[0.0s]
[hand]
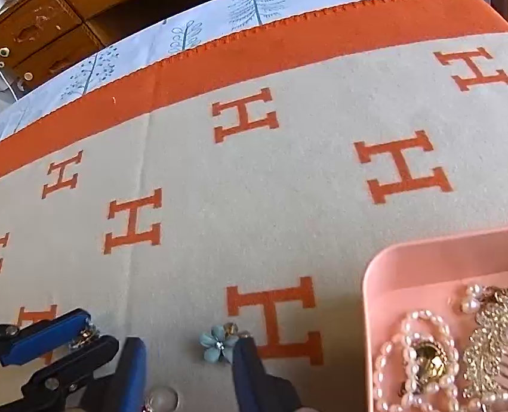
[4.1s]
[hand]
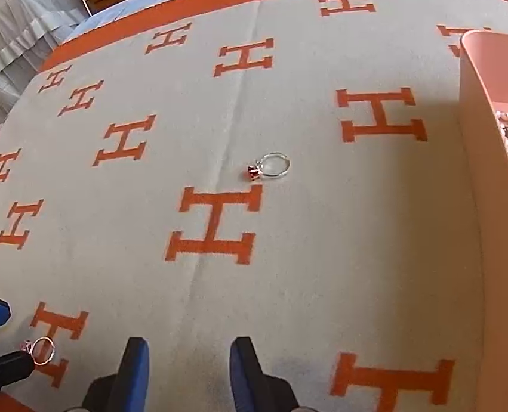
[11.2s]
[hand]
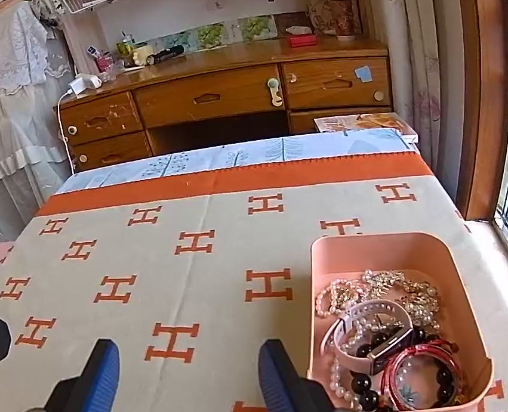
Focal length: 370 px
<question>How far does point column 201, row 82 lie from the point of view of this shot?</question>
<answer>112.5 centimeters</answer>
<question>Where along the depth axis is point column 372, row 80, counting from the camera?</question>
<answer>104.4 centimeters</answer>
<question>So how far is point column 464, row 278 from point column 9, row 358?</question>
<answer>49.2 centimeters</answer>
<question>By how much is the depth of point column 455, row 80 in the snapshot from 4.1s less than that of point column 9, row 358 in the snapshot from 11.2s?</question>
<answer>11.9 centimeters</answer>
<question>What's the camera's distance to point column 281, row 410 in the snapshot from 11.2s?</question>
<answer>8.9 centimeters</answer>
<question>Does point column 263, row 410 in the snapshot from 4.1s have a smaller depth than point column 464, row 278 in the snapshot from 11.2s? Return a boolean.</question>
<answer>true</answer>
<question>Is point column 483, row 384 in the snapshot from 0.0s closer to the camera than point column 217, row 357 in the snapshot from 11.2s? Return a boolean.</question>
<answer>true</answer>
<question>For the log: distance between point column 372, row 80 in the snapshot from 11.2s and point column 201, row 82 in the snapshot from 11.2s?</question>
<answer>53.8 centimeters</answer>
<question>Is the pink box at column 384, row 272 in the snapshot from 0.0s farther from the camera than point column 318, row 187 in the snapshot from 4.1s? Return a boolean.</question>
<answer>false</answer>
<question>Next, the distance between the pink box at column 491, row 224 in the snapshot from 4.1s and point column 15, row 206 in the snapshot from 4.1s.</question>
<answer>32.3 centimeters</answer>
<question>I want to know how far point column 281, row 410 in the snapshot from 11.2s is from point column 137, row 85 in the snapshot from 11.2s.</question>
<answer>122.6 centimeters</answer>
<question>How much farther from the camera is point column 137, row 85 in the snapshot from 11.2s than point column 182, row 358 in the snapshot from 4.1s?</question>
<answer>100.6 centimeters</answer>
